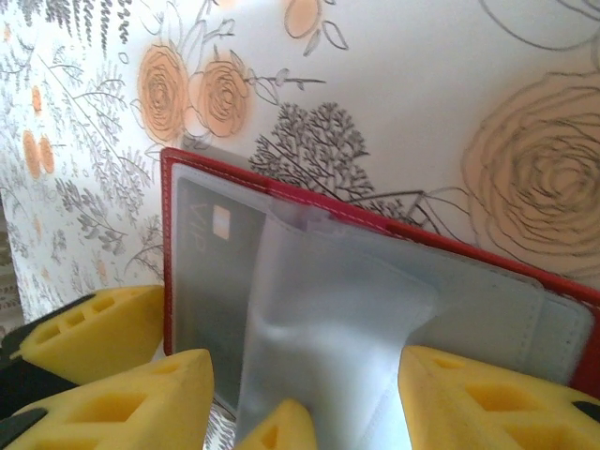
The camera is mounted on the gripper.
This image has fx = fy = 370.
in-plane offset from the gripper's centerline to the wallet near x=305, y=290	0 millimeters to the left and 10 millimeters up
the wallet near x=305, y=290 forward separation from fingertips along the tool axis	18 millimeters
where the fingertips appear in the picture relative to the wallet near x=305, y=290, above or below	below
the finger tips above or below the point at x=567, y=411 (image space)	above
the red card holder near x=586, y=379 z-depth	72 millimeters
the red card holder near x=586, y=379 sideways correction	55 millimeters to the right
